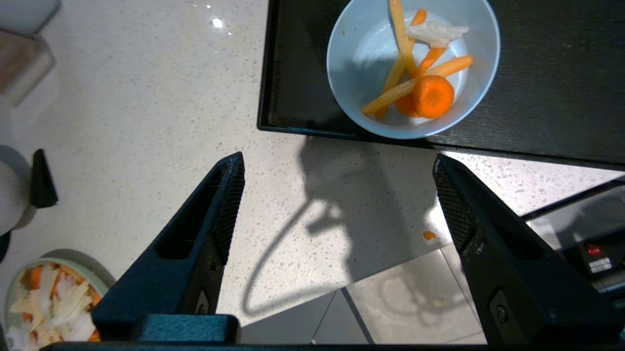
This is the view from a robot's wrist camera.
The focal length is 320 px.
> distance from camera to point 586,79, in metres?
0.249 m
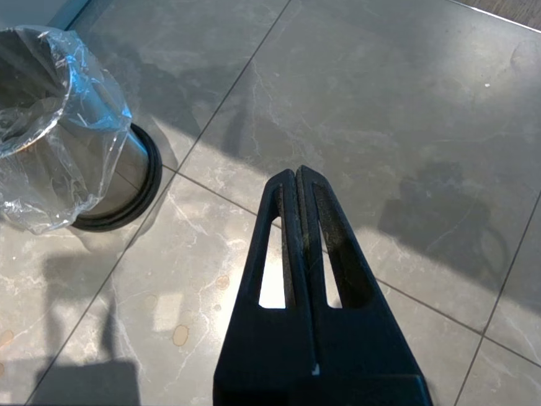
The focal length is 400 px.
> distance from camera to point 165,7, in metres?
0.848 m
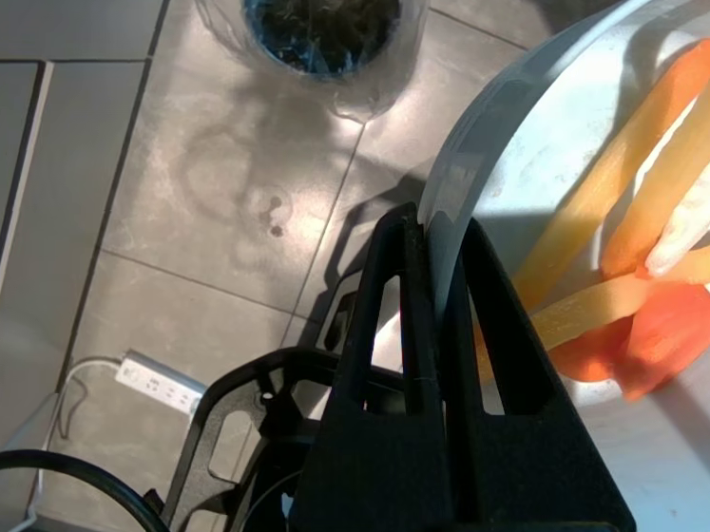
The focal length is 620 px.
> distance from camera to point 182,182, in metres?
1.089 m
